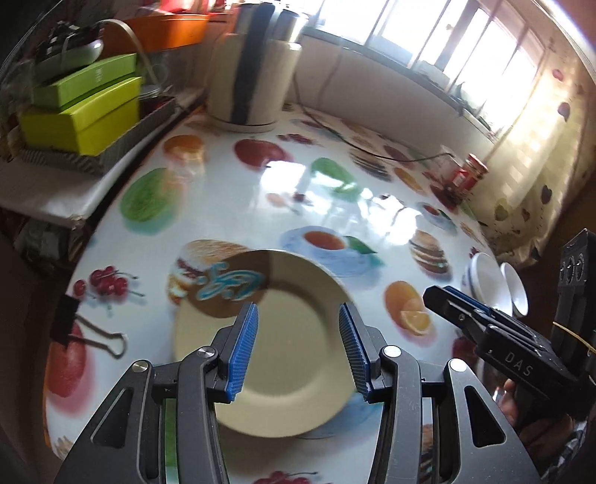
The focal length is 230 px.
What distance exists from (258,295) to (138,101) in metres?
0.394

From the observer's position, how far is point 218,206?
0.250 metres

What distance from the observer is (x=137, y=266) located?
0.596ft

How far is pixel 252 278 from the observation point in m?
0.180

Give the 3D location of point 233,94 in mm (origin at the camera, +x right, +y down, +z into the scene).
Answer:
(-100, -249, 294)

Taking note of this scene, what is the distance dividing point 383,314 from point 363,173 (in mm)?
266

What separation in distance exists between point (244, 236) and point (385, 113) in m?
0.560

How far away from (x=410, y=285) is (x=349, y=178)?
0.201 m

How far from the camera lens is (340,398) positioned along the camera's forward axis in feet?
0.476

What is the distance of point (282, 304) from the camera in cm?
18.2

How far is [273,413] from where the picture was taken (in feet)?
0.429

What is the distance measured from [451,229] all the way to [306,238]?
34.3 centimetres

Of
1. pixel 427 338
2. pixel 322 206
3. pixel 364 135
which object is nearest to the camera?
pixel 427 338

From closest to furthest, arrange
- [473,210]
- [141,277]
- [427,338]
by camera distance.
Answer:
[141,277] < [427,338] < [473,210]

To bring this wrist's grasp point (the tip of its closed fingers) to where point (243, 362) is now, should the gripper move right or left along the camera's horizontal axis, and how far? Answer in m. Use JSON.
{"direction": "left", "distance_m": 0.021}

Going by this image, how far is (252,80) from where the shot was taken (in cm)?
27.7

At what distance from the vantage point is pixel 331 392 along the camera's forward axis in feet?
0.489

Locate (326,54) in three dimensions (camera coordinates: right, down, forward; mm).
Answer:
(76, -482, 408)

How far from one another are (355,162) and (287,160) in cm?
14.5

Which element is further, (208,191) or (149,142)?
(149,142)

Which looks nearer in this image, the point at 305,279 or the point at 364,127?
the point at 305,279

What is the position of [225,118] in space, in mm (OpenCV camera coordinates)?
(-121, -224, 332)

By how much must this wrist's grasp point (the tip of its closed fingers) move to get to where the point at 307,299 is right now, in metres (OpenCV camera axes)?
(0.010, 0.006, 0.058)

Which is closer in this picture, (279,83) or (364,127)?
(279,83)

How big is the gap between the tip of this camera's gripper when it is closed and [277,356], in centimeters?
5.7

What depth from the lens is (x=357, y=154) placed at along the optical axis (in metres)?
0.432

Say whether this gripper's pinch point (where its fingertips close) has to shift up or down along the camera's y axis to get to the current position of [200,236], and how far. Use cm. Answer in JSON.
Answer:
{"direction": "up", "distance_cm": 4.8}
